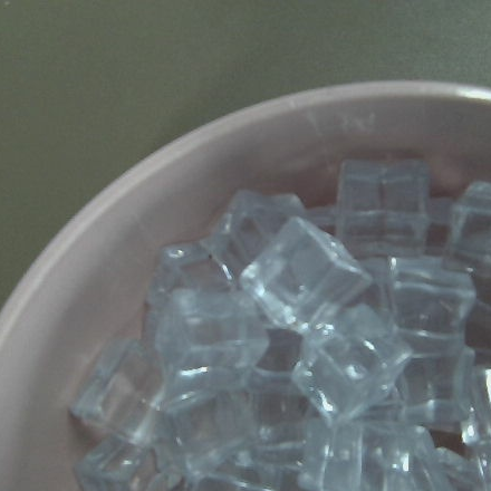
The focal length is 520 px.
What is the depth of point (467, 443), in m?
0.152
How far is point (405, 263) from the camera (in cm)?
14.4
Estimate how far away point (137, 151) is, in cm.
21.2
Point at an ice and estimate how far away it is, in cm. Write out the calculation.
Pixel: (305, 276)
Edges: (267, 314), (338, 243)
Size in pixels = sqrt((338 - 267)^2 + (314 - 243)^2) = 100 px
Actual size: about 2.7 cm
Depth = focal length * actual size / size in pixels = 520 * 2.7 / 100 = 14.0 cm
